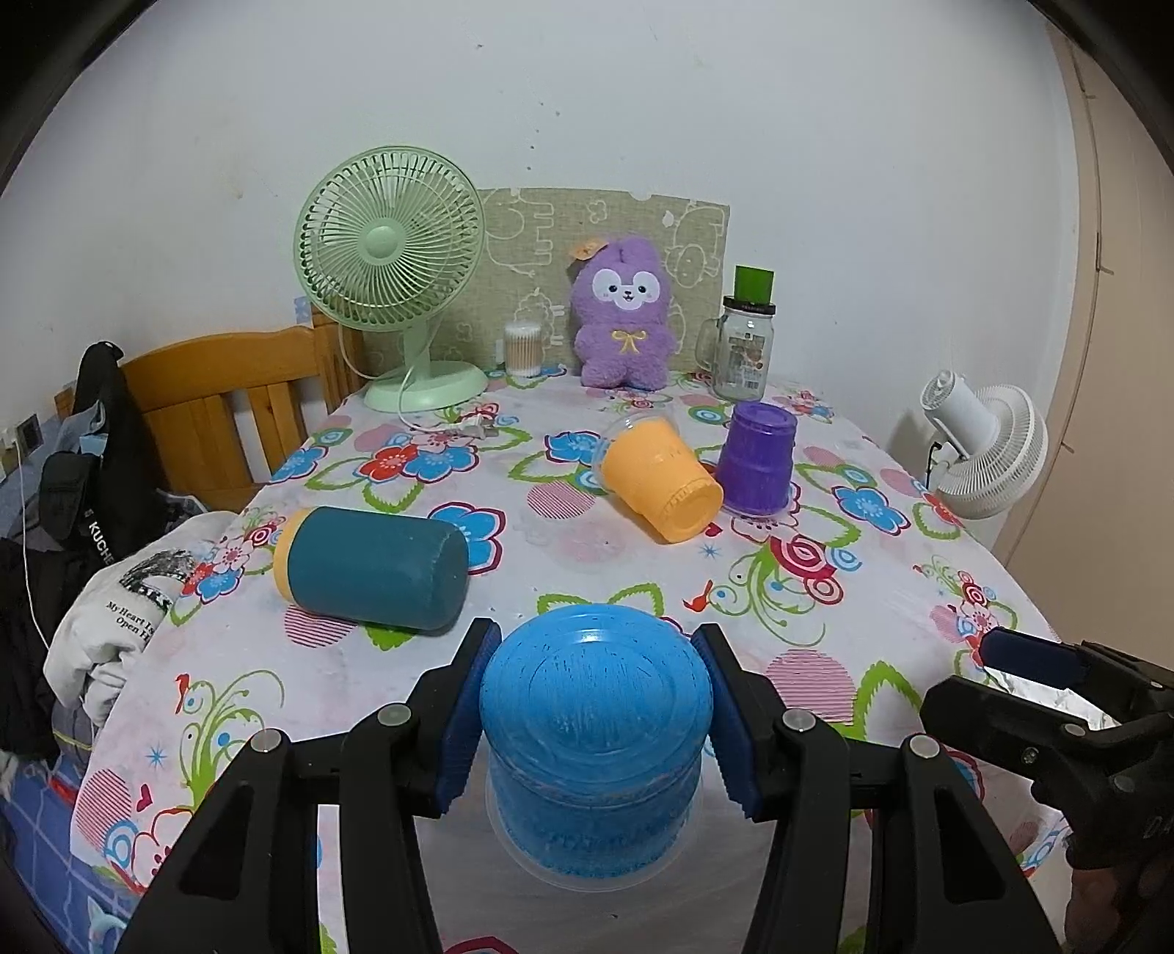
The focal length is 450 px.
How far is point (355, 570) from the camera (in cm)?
21.6
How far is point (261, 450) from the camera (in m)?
0.673
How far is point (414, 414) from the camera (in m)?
0.511
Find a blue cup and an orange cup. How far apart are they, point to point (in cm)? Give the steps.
Blue cup: pixel (596, 742), depth ≈ 8.6 cm
Orange cup: pixel (661, 481), depth ≈ 30.0 cm
Offset across the image ≈ 8.2 cm
Depth offset = 30.0 − 8.6 = 21.4 cm
Total distance = √(offset across the image² + depth offset²) = √(8.2² + 21.4²) = 22.9 cm
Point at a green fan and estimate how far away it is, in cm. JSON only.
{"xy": [393, 265], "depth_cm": 38.8}
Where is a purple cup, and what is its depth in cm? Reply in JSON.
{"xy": [758, 457], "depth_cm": 32.6}
